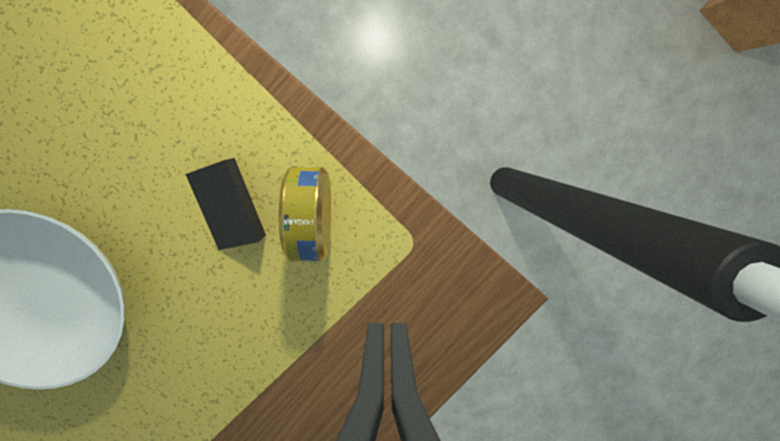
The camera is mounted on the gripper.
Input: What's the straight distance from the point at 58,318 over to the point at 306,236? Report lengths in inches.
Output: 11.8
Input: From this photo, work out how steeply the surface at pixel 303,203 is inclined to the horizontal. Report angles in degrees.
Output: 23
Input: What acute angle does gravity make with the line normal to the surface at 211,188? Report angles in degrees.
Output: 29
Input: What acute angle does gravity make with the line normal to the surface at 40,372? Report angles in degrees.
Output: 55
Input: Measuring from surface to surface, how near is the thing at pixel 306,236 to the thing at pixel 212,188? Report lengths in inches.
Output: 1.2
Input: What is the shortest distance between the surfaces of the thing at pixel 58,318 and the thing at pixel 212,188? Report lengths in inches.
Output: 3.5
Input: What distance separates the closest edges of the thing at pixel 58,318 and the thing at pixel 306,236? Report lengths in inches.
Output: 6.3
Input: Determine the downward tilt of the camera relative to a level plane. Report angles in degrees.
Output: 77
